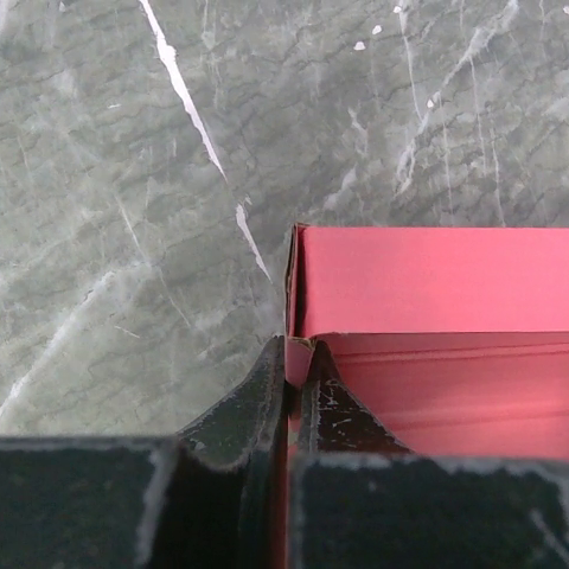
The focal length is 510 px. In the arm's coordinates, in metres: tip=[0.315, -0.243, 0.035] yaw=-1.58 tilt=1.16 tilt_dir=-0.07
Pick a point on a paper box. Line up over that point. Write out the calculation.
Paper box: at (541, 364)
Spot straight below the gripper: (303, 347)
Offset right in the image ≈ 0.086 m
Offset up in the image ≈ 0.000 m
Image right, in the arm's axes = (cos(yaw), sin(yaw)) = (cos(-1.58), sin(-1.58)) = (-0.009, -1.000)
Image up, in the arm's axes = (-sin(yaw), cos(yaw)) = (1.000, -0.009)
Move = offset right · image right + offset up · image up = 0.086 · (-0.009, -1.000) + 0.000 · (1.000, -0.009) = (-0.001, -0.086) m
Target = tip + move = (0.315, -0.243) + (-0.001, -0.086) = (0.314, -0.329) m
Length of the move = √((-0.001)² + (-0.086)²) = 0.086 m
Lined up already (within 0.02 m)? 0.086 ≥ 0.02, so no
